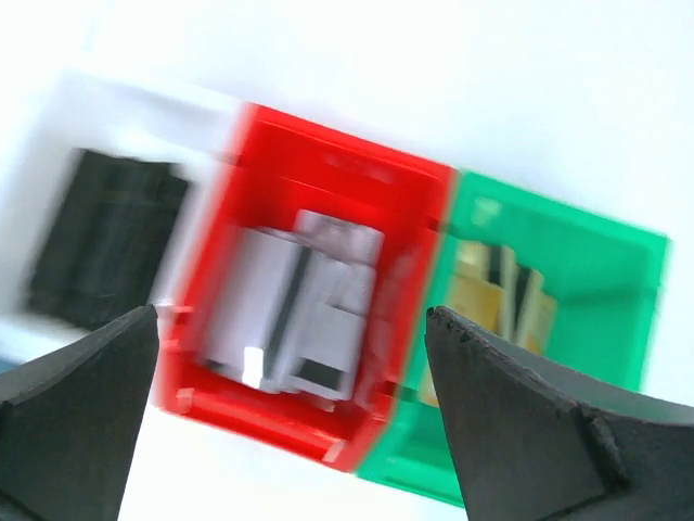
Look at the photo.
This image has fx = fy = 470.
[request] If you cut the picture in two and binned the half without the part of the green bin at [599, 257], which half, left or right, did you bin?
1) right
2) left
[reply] 2
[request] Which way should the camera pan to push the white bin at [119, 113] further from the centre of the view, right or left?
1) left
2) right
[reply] 2
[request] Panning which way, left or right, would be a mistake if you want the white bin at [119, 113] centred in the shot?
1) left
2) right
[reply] 2
